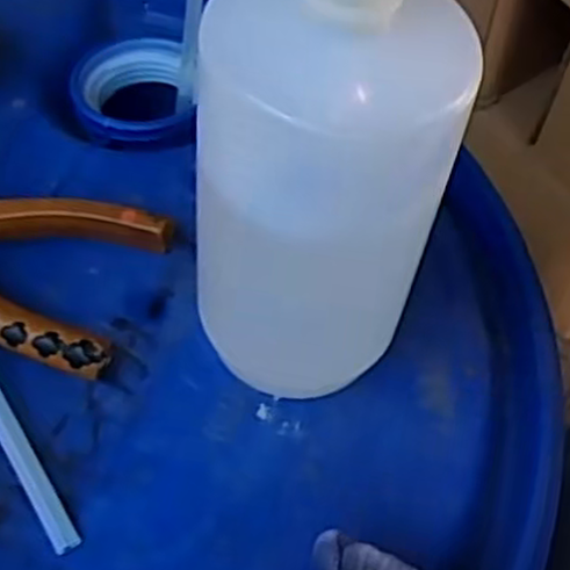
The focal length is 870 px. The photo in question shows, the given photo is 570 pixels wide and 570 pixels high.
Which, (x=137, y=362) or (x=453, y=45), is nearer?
(x=453, y=45)

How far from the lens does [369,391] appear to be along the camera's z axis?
39.3 centimetres

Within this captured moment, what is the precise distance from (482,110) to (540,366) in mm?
759

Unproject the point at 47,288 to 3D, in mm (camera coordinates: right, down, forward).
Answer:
(-112, 2, 413)

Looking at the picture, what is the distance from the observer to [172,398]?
15.00 inches

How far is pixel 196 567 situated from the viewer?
344 millimetres

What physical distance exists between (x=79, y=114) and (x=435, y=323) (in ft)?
0.768

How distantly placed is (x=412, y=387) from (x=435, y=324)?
34 mm

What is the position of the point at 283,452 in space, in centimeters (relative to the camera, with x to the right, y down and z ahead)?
(0.0, 7.1, 37.3)

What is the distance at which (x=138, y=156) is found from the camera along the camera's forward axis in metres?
0.475

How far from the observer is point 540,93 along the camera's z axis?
42.86 inches

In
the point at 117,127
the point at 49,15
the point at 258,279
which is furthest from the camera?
the point at 49,15

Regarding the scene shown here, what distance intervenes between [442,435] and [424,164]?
16.5cm

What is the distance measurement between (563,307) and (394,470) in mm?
821

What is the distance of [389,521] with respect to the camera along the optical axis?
361mm

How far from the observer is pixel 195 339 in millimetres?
397

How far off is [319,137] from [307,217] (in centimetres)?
3.4

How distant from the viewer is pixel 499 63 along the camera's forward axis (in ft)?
3.685

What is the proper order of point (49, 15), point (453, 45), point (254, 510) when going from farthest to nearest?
1. point (49, 15)
2. point (254, 510)
3. point (453, 45)

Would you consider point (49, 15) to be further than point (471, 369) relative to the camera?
Yes

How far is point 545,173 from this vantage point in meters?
1.062

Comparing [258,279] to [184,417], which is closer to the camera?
[258,279]

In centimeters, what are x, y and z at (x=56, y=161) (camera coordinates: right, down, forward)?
(-12.3, -6.6, 47.1)
